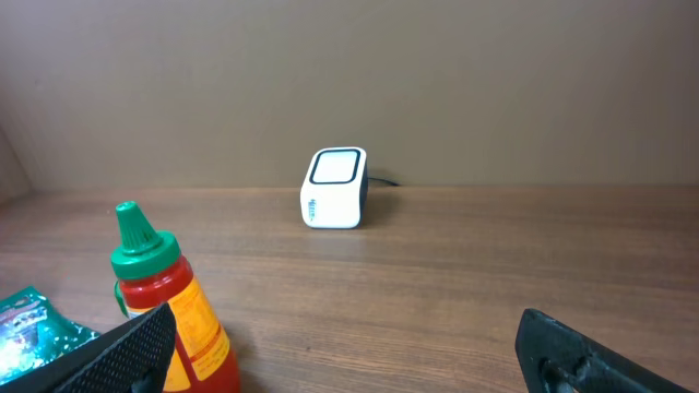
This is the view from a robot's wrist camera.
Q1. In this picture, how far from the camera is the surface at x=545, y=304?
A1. 34.0 centimetres or so.

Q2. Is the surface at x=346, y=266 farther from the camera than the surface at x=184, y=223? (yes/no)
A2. No.

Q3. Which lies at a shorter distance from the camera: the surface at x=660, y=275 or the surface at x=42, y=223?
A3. The surface at x=660, y=275.

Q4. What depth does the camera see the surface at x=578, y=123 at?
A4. 52.4 centimetres, roughly.

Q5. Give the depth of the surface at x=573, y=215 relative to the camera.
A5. The depth is 47.8 centimetres.

